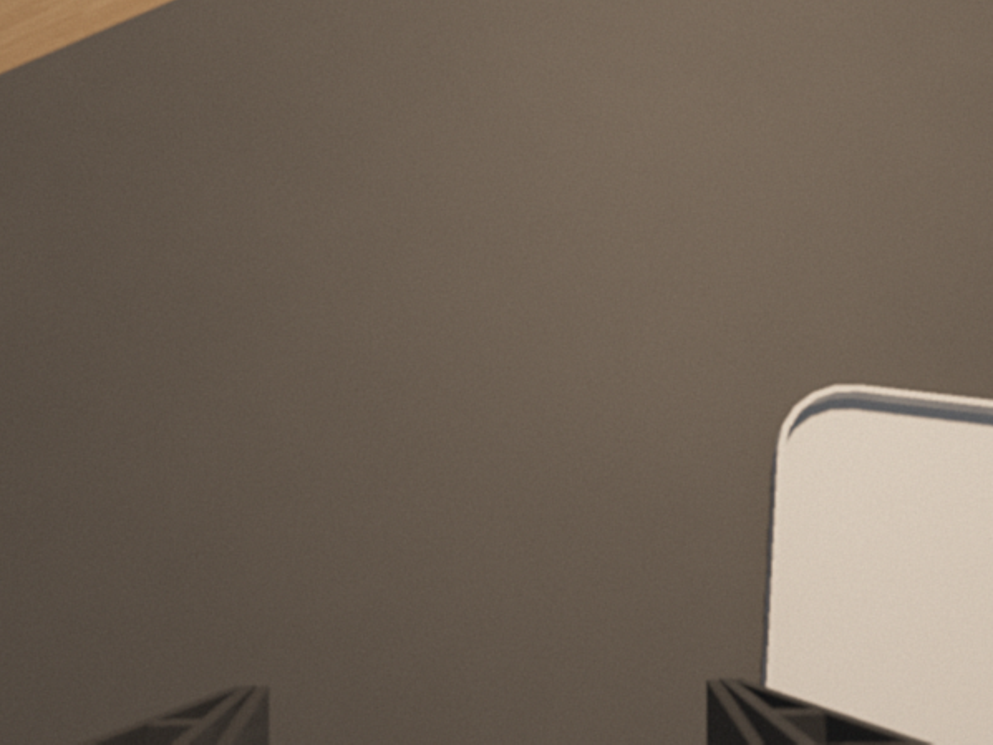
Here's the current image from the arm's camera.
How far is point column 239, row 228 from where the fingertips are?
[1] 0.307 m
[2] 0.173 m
1

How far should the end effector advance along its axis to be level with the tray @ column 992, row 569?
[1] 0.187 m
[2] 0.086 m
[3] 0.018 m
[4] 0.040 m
1

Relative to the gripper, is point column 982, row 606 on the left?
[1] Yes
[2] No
2

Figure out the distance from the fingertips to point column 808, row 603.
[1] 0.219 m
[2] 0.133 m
1

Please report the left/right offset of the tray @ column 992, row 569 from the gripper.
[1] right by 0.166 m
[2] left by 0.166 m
1

